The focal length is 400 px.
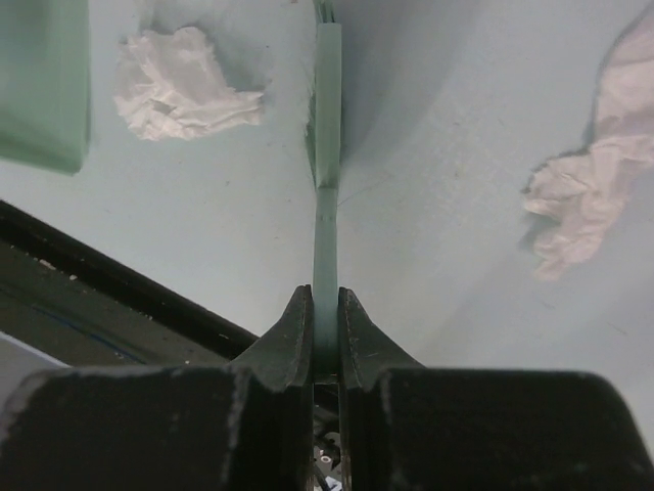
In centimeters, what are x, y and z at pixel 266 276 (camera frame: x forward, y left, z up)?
(32.6, 5.3, -2.3)

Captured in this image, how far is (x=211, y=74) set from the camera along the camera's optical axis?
255 mm

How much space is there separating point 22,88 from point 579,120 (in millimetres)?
371

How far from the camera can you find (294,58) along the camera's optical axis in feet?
0.795

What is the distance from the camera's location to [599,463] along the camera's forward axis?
0.099ft

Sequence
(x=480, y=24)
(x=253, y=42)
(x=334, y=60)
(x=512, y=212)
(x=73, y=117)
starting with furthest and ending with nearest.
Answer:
(x=73, y=117), (x=512, y=212), (x=253, y=42), (x=480, y=24), (x=334, y=60)

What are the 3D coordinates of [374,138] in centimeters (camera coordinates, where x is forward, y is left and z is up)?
(25.7, -2.8, 7.0)

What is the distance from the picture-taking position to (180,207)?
1.009 ft

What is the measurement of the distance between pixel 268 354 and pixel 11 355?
48.9 centimetres

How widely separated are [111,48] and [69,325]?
0.891ft

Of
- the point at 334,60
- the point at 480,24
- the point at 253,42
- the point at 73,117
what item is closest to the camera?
the point at 334,60

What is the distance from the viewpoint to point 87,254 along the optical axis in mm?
353

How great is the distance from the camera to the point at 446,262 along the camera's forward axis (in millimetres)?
292

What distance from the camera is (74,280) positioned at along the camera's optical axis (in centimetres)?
36.3

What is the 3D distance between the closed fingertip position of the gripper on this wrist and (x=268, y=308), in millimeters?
204

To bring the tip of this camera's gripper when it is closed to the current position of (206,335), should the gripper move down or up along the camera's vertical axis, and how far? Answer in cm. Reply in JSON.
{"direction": "down", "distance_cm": 6.4}

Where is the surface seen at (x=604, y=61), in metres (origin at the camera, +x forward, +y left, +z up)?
(0.216, -0.149, 0.102)

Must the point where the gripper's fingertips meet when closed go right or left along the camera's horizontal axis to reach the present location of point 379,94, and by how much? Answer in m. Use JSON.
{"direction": "right", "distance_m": 0.031}

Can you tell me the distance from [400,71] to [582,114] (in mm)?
109

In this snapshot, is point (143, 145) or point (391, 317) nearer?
point (143, 145)

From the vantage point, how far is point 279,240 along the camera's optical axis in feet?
1.007

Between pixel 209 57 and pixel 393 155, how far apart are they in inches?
5.20

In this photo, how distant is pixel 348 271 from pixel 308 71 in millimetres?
145

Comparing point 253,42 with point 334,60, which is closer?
point 334,60

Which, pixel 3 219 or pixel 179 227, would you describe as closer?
pixel 179 227

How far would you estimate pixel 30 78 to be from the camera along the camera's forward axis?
0.277m

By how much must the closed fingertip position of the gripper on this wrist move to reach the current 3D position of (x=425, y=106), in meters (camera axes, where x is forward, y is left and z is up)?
(0.093, -0.058, 0.103)
